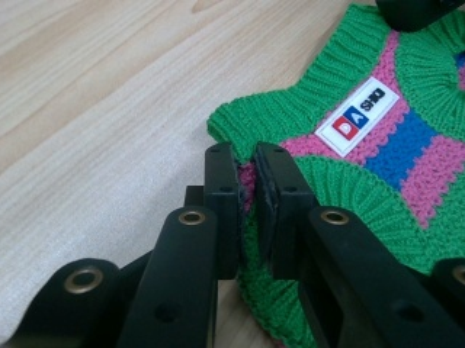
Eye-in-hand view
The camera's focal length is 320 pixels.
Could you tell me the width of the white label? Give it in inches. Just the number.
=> 0.6
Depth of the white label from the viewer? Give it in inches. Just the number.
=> 4.4
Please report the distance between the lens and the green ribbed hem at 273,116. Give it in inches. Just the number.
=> 4.4
